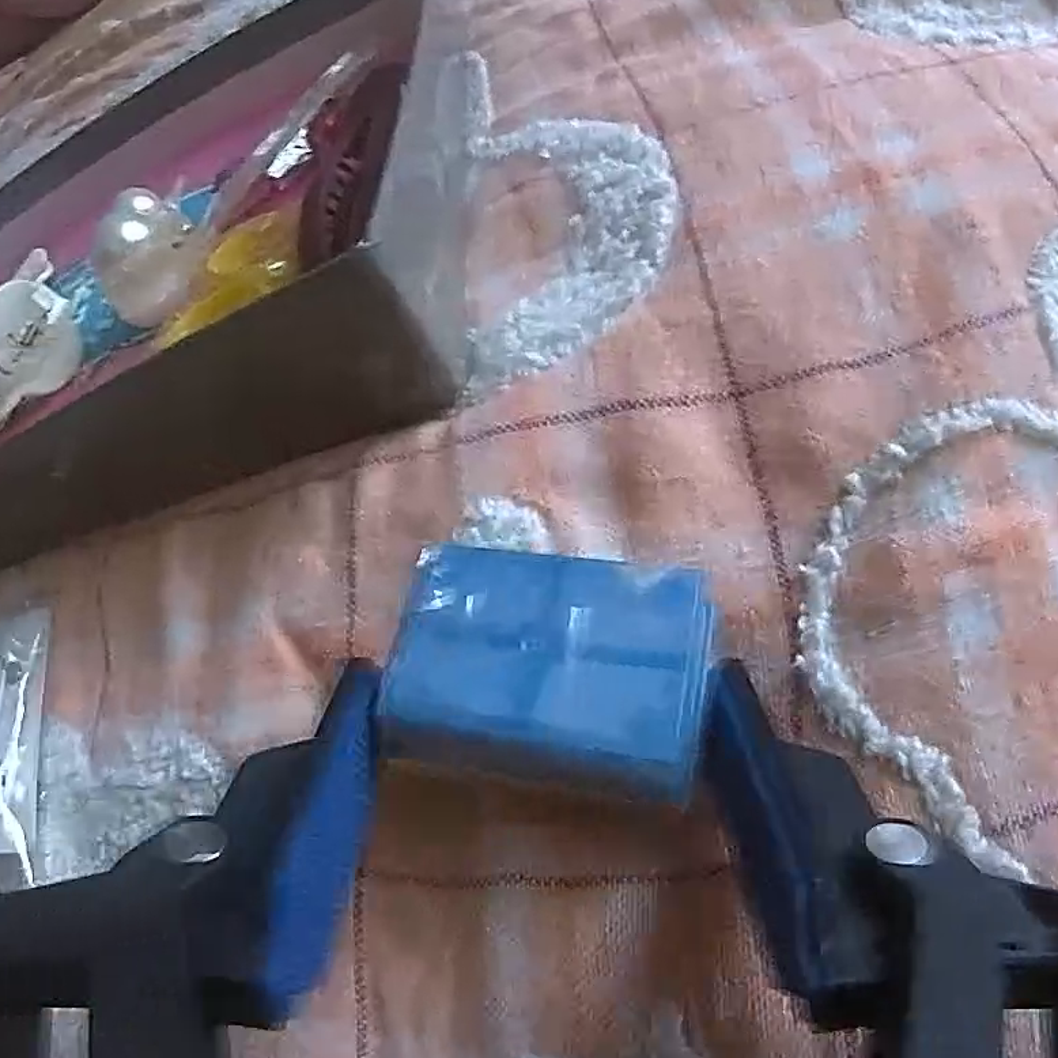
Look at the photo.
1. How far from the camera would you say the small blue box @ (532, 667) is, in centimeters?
10.7cm.
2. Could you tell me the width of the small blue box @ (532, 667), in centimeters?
4.3cm.
